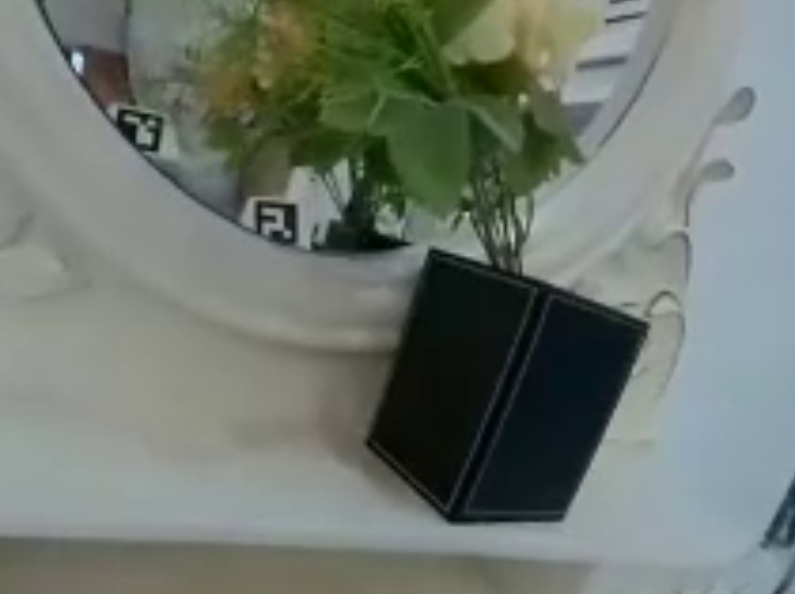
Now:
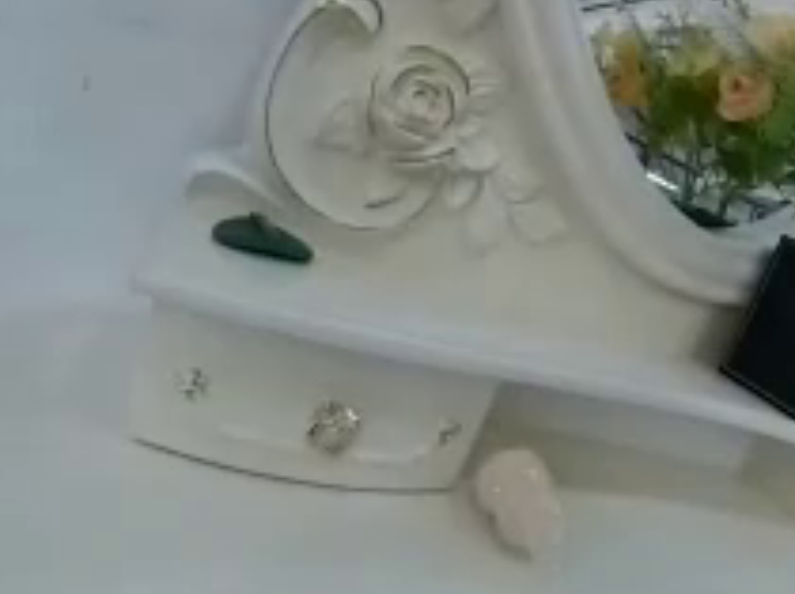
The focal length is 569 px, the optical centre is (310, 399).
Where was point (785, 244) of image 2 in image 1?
[433, 260]
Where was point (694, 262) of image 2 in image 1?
[294, 300]
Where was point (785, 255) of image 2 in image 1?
[433, 275]
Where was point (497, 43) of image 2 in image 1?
out of view
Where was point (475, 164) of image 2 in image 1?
out of view
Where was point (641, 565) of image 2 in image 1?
out of view
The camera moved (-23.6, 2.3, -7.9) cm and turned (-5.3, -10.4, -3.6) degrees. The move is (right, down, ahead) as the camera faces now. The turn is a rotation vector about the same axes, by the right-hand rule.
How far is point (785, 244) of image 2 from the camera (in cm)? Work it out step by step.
Same point in image 1: (433, 260)
Lens distortion: too large to triangulate
Depth by eye ≈ 34.9 cm
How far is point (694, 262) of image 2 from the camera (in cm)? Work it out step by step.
Same point in image 1: (294, 300)
Lens distortion: too large to triangulate
Depth by eye ≈ 36.7 cm
